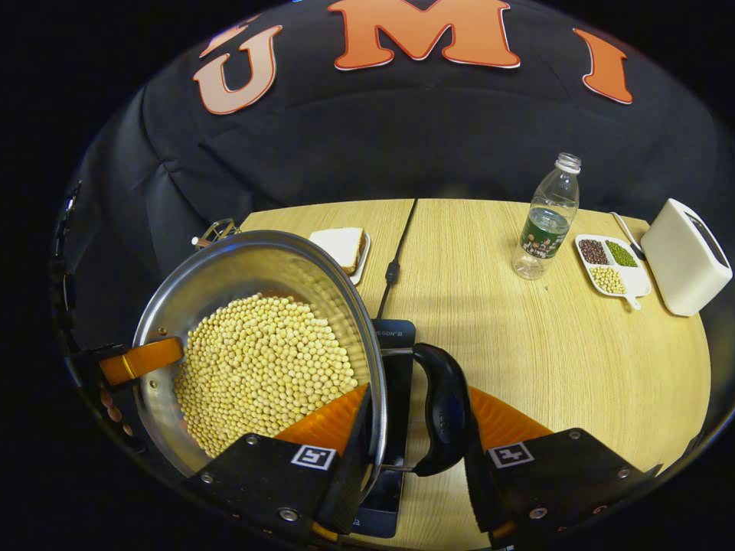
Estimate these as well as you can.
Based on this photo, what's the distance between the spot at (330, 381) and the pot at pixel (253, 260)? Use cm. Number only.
13.9
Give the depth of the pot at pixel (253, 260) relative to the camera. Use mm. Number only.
214
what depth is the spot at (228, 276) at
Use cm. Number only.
22.9
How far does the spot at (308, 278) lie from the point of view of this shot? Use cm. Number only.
19.2
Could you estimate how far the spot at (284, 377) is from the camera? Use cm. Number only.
18.2
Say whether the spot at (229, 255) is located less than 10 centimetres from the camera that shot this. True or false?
False.
